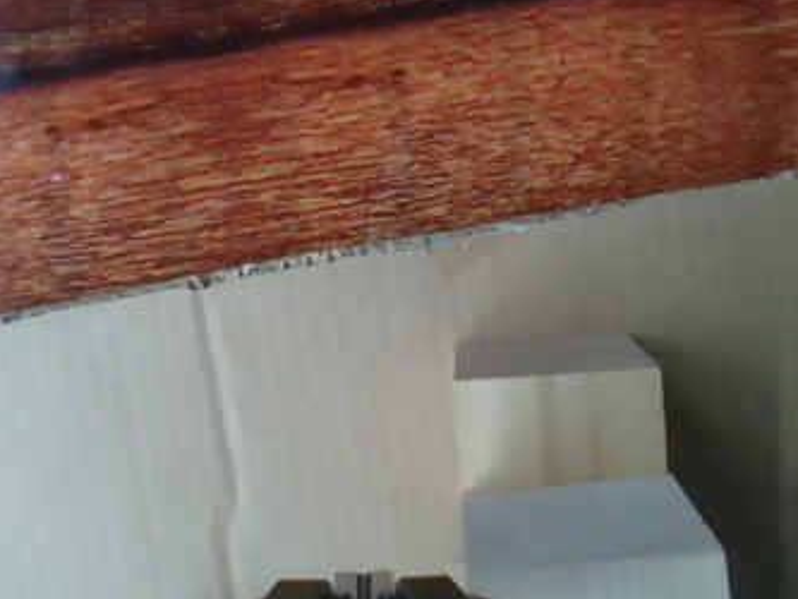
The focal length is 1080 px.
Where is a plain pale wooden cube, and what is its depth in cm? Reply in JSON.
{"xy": [559, 398], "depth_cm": 30.3}
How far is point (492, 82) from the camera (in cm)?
36.0
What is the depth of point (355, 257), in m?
0.365
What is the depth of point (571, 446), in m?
0.304
